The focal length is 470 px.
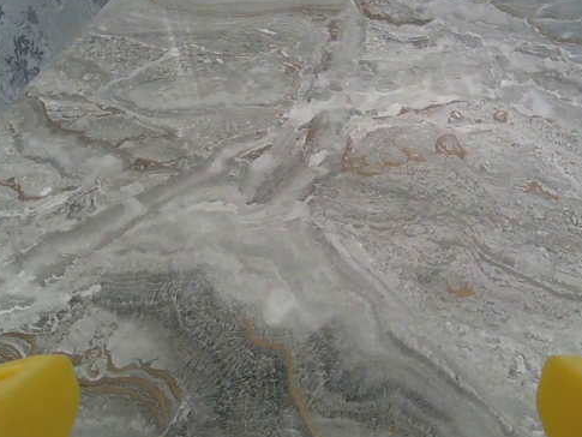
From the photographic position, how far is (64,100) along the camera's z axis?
257 mm

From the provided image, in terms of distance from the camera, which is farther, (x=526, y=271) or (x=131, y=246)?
(x=131, y=246)

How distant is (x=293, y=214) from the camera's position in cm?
19.7

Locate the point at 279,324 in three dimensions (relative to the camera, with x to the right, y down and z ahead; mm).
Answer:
(-4, 37, 167)

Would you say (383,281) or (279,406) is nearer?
(279,406)

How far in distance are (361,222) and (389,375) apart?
6.2 centimetres

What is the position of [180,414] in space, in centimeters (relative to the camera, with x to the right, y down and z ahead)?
(-3.5, 6.2, 15.1)

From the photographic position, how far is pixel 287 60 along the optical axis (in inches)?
10.42

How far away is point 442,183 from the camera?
7.93 inches

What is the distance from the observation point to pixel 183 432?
148 mm

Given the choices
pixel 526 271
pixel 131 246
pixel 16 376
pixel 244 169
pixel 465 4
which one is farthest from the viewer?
pixel 465 4

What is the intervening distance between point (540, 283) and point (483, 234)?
0.090 ft

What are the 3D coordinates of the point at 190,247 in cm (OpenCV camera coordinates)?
(-4.0, 1.2, 19.0)

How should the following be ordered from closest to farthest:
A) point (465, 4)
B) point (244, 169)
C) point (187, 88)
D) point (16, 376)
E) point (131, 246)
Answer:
point (16, 376)
point (131, 246)
point (244, 169)
point (187, 88)
point (465, 4)

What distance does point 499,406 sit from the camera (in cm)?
14.5

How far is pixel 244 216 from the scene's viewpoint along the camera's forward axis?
198 millimetres

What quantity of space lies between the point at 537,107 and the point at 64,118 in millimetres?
241

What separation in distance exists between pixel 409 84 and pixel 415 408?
0.536ft

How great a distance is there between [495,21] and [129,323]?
10.26 inches

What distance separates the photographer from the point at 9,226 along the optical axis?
0.670ft

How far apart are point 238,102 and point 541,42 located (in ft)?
0.57

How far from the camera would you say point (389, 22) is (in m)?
0.28

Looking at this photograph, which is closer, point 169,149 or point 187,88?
point 169,149
